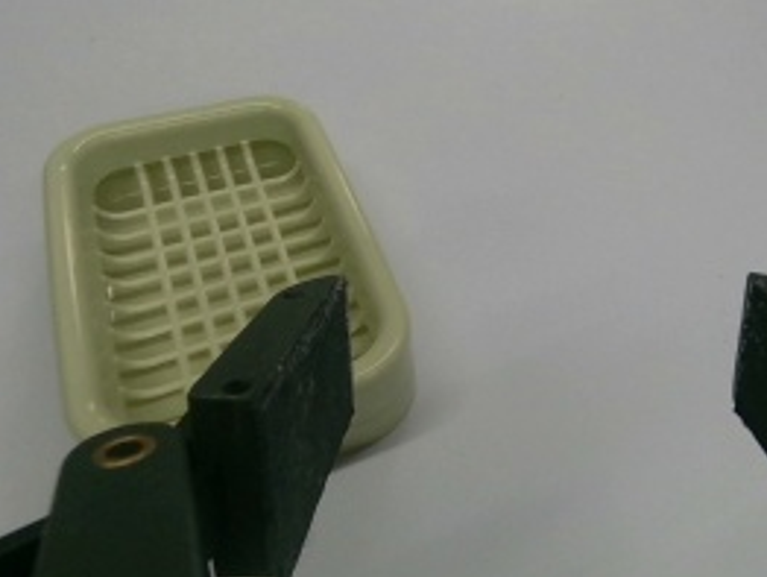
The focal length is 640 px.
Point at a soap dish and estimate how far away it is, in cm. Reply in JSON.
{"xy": [203, 215], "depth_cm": 21.2}
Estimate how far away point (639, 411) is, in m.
0.193
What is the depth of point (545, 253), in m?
0.229
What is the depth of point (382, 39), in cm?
30.5
